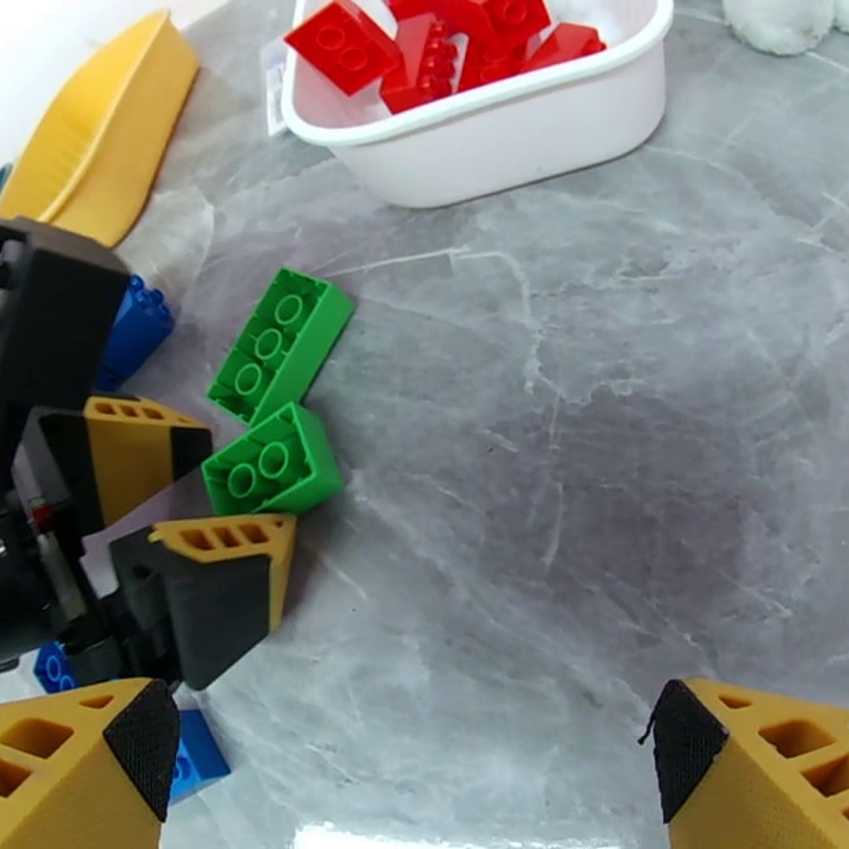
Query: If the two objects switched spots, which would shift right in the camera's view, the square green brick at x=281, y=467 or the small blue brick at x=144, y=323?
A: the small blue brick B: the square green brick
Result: A: the small blue brick
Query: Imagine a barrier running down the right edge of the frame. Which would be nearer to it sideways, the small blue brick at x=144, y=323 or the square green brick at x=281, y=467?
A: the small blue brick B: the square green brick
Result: B: the square green brick
